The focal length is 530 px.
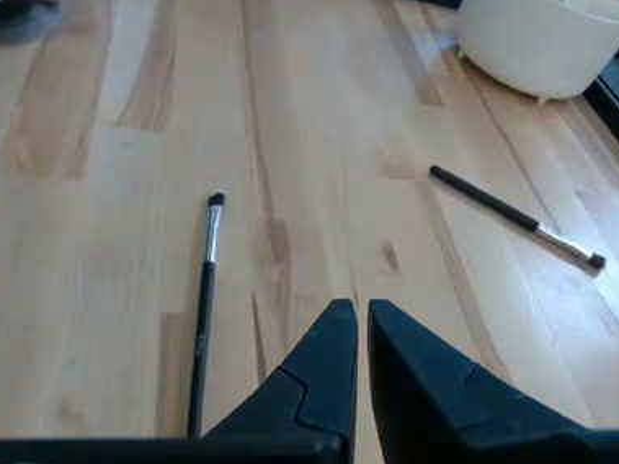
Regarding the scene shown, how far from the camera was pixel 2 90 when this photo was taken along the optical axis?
31.3cm

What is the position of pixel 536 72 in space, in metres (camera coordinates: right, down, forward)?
(0.201, -0.141, 0.465)

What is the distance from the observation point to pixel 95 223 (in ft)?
0.885

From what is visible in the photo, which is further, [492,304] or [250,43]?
[250,43]

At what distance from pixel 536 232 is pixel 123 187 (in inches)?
10.55

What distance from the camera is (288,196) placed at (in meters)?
0.320

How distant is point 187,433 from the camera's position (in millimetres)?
214

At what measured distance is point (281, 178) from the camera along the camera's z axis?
329 mm

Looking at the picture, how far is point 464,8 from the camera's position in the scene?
19.42 inches

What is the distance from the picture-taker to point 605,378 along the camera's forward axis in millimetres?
293

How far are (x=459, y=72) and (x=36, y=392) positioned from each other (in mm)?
429

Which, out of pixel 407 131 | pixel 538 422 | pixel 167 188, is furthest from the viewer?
pixel 407 131

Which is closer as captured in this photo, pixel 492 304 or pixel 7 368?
pixel 7 368

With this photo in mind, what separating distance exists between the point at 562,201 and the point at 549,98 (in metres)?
0.155

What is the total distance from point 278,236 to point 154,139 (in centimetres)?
9.8

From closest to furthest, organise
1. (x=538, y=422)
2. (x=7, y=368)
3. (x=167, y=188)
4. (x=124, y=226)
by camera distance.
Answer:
(x=538, y=422), (x=7, y=368), (x=124, y=226), (x=167, y=188)

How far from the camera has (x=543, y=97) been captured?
0.486 m

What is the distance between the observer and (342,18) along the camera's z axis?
1.636 feet

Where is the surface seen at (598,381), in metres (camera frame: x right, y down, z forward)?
(0.161, 0.083, 0.290)

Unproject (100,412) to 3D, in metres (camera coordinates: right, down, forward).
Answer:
(-0.083, 0.071, 0.211)

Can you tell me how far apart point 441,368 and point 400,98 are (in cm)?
38.2

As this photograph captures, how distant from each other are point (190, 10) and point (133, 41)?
72 mm

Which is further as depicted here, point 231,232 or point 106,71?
point 106,71
